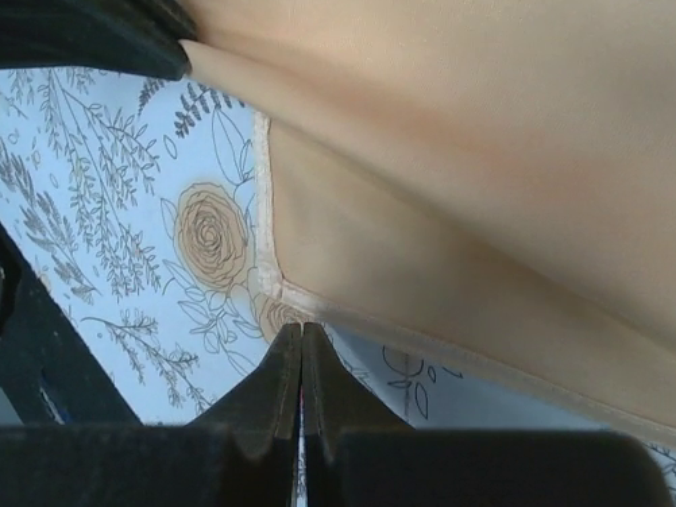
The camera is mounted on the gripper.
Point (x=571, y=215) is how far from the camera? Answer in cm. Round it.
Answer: Approximately 11 cm
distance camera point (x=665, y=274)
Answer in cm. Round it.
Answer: Approximately 10 cm
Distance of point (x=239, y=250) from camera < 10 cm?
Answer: No
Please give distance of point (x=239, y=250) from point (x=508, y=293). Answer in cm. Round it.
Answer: Approximately 9 cm
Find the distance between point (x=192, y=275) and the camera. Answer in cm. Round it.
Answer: Approximately 20 cm
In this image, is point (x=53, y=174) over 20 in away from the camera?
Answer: No
